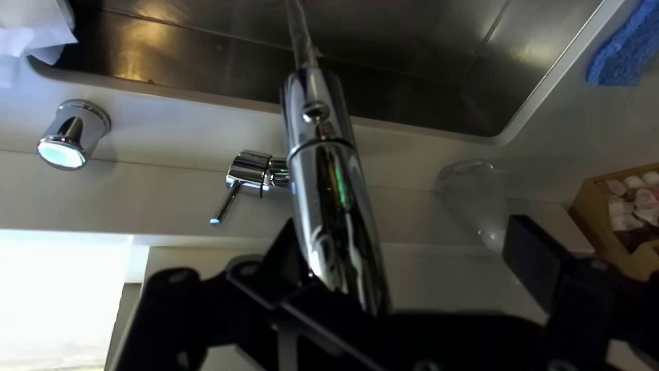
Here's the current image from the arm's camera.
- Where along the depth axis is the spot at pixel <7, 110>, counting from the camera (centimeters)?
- ~36.8 centimeters.
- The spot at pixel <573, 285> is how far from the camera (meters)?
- ~0.098 meters.
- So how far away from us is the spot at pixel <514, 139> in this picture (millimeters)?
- ~530 millimeters.
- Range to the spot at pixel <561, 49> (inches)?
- ~18.4 inches.
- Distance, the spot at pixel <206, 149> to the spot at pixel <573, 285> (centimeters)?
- ~41.2 centimeters.
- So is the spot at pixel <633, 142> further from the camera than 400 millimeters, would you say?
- Yes.
